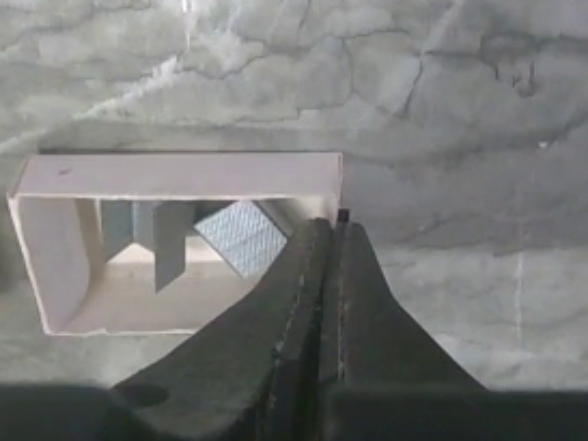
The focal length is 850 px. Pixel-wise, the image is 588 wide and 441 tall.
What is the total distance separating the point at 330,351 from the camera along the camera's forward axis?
0.296 feet

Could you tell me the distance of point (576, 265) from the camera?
0.160m

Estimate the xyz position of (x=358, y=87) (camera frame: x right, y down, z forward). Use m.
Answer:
(0.011, -0.022, 0.137)

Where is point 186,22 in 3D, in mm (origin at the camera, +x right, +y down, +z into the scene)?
(-17, -31, 131)

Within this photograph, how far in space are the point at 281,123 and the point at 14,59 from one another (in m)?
0.044

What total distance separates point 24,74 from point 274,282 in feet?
0.191

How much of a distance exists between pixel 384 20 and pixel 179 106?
0.037 metres

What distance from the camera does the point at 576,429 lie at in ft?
0.108

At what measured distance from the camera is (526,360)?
0.177 m

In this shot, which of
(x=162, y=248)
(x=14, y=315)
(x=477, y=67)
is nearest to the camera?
(x=477, y=67)

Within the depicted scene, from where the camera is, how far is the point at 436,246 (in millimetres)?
158

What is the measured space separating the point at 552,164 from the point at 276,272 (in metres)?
0.057

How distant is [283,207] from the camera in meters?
0.152

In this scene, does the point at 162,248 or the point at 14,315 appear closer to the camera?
the point at 162,248

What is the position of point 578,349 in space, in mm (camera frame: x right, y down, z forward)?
(59, 27, 174)

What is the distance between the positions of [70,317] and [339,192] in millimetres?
54

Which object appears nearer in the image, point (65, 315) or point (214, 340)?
point (214, 340)

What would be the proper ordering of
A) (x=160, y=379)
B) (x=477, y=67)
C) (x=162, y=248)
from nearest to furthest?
(x=160, y=379)
(x=477, y=67)
(x=162, y=248)

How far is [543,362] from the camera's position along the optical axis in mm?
177

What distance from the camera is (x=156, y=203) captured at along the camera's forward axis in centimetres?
14.8

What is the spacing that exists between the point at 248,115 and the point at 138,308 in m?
0.042

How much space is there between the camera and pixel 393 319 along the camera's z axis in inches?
3.90
